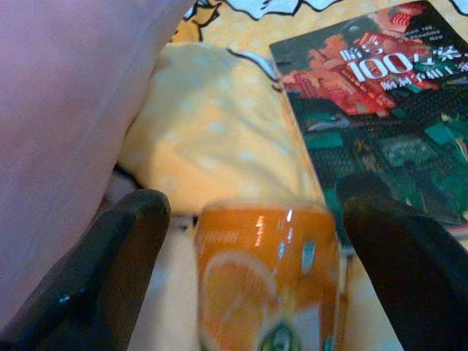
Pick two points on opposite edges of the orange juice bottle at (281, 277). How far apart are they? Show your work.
Physical size ≈ 5.2 cm
Endpoints: (198, 277), (338, 277)
Size in the image = 338 - 198 = 140 px
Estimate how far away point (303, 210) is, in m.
0.11
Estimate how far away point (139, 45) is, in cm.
14.8
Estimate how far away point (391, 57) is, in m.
0.23
